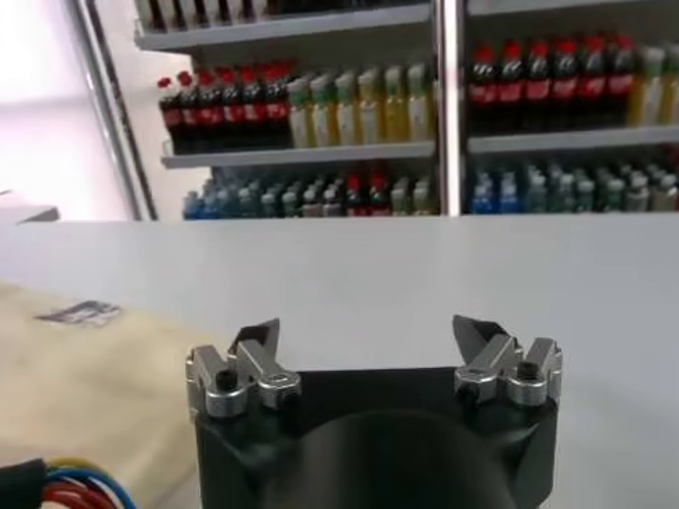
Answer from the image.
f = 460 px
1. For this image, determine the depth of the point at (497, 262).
I'd say 0.44 metres.
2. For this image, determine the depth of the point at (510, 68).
I'd say 1.23 metres.
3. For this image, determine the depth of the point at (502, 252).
I'd say 0.46 metres.
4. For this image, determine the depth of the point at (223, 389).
I'd say 0.17 metres.
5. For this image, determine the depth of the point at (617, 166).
I'd say 1.37 metres.
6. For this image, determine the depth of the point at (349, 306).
I'd say 0.41 metres.
